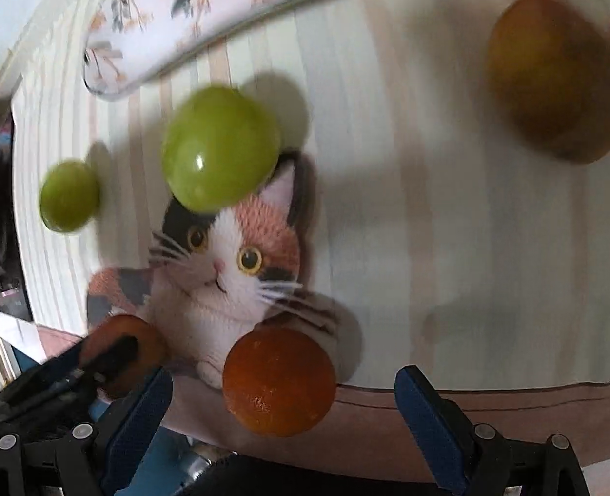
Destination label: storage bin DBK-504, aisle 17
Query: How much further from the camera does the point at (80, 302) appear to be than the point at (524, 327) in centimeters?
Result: 14.2
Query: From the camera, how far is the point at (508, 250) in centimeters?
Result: 11.7
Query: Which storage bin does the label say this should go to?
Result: Bin DBK-504
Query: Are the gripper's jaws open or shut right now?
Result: The gripper's jaws are open.
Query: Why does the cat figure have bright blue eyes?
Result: The cat's eyes are actually yellow, not blue.
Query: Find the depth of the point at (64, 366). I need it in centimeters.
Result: 16.2
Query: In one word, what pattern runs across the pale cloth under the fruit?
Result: Stripes
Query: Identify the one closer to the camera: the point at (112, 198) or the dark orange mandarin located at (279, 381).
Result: dark orange mandarin located at (279, 381)
